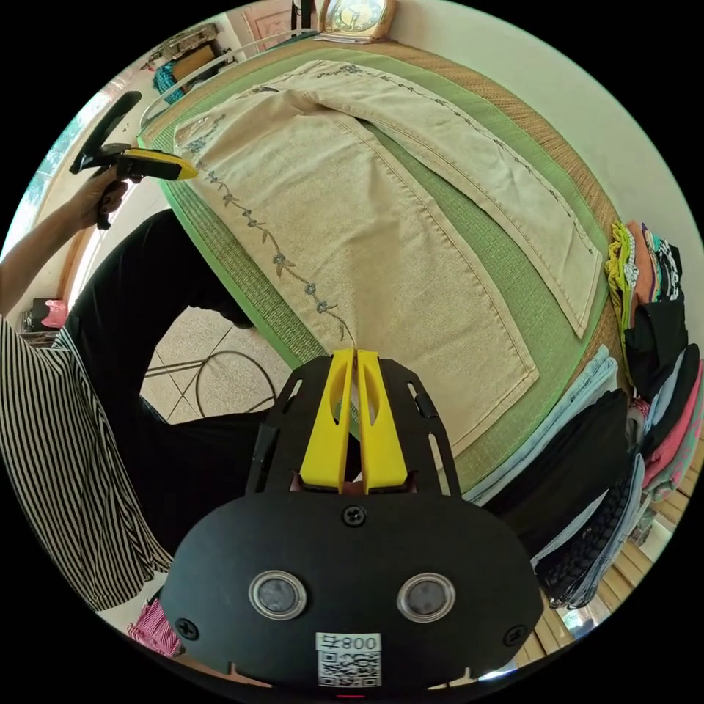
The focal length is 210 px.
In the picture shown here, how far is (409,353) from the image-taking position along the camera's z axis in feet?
0.568

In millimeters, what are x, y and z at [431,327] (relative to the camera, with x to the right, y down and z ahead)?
(68, -28, 171)

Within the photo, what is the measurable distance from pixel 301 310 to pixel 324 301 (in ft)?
0.074

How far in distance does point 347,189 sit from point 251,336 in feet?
2.024

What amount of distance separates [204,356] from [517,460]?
921 millimetres

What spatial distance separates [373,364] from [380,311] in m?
0.080

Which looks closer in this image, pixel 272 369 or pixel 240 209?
pixel 240 209

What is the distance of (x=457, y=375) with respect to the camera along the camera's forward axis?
17.6 cm

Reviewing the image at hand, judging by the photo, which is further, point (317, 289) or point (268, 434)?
point (317, 289)

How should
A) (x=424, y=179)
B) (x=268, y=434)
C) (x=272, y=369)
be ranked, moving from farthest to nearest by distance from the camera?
1. (x=272, y=369)
2. (x=424, y=179)
3. (x=268, y=434)

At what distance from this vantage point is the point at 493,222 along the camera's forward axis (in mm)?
165

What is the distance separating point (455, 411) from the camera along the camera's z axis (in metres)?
0.180

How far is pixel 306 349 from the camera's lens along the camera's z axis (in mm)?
178

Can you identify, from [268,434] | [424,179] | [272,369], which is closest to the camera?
[268,434]

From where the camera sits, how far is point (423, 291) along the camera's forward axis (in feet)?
0.559

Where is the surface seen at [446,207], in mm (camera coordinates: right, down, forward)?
(94, -153, 164)

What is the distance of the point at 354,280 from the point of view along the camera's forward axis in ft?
0.548

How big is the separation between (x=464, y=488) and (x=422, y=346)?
0.572 feet

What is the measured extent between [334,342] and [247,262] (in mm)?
118

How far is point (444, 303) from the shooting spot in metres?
0.170

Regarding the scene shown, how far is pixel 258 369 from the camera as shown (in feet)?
2.232

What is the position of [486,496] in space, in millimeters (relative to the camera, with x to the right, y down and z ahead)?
(154, 157, 178)
